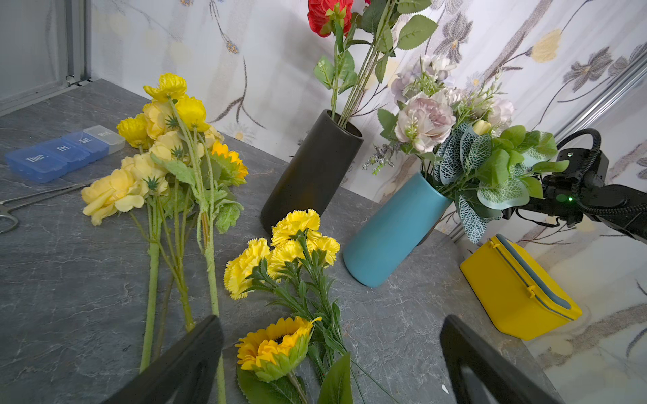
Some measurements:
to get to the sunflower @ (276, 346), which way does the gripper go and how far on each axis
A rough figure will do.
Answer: The sunflower @ (276, 346) is 51 mm to the left, 130 mm down and 73 mm forward.
